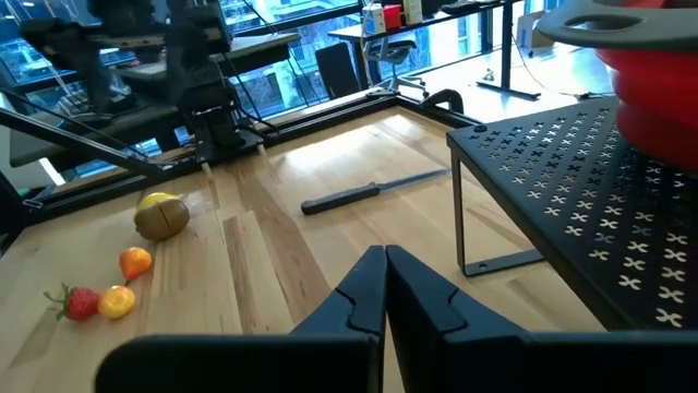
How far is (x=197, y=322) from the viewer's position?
33.6cm

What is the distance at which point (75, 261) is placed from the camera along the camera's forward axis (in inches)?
18.48

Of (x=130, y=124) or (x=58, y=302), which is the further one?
(x=130, y=124)

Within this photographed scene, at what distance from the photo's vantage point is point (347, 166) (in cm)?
56.7

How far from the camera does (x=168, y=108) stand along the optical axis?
0.910 m

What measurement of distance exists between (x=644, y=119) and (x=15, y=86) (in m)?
4.024

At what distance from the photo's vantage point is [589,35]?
0.422 feet

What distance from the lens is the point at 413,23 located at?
233.3 centimetres

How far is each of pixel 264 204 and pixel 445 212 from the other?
256 millimetres

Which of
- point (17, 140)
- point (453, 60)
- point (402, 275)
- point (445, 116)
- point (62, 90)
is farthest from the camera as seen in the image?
point (453, 60)

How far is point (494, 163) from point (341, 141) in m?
0.473

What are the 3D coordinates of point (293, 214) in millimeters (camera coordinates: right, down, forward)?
(-83, 24, 473)

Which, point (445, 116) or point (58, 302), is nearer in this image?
point (58, 302)

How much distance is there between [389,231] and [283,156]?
1.073 ft

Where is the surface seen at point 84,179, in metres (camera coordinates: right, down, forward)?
(-0.548, -0.034, 0.704)

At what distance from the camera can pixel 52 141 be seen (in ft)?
1.855

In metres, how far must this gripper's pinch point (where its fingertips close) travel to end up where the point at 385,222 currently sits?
0.312

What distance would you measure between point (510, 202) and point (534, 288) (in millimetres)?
156

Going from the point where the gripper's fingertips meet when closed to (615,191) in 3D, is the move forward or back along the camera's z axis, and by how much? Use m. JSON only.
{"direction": "forward", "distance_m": 0.057}

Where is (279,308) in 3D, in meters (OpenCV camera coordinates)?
(-0.072, 0.105, 0.332)

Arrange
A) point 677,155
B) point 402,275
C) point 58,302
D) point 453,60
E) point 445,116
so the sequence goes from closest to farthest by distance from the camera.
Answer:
point 402,275 < point 677,155 < point 58,302 < point 445,116 < point 453,60

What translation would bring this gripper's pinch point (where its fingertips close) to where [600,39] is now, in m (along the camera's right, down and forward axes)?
(0.076, -0.074, 0.014)

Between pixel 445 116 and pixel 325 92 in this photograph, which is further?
pixel 325 92

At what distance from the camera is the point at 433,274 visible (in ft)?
0.272

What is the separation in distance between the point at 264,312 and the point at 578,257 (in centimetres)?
27.4

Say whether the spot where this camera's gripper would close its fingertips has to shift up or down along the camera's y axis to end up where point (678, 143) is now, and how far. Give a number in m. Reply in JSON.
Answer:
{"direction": "up", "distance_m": 0.042}

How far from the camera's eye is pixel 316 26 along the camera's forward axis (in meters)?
3.496
